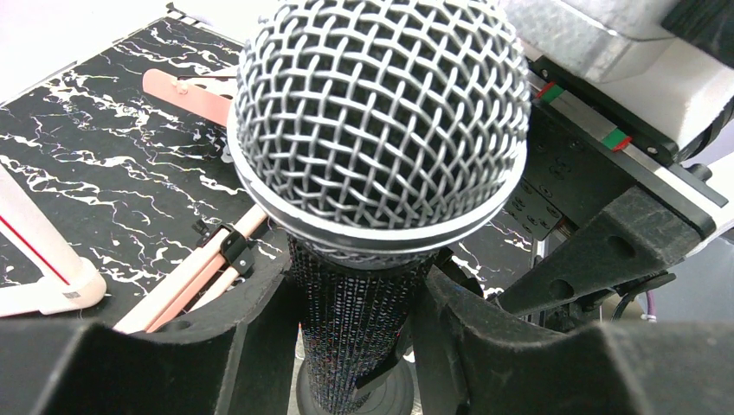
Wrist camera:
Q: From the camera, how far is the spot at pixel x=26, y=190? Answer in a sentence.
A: The distance from the camera to the spot at pixel x=26, y=190 is 411 mm.
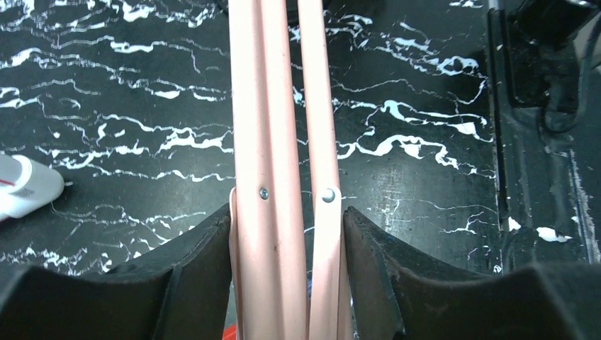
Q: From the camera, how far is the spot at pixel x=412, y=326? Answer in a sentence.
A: The distance from the camera to the spot at pixel x=412, y=326 is 62 mm.
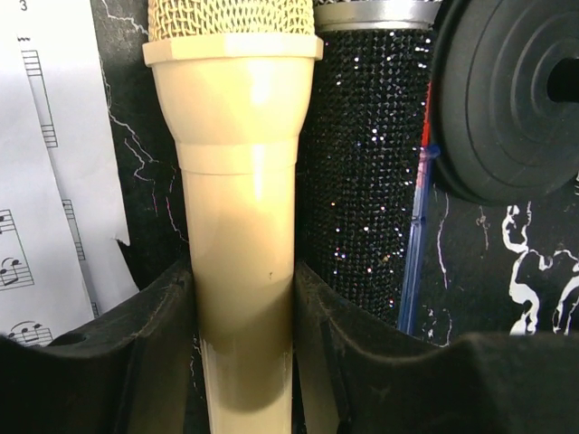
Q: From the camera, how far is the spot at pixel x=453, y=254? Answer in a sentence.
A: The distance from the camera to the spot at pixel x=453, y=254 is 208 mm.
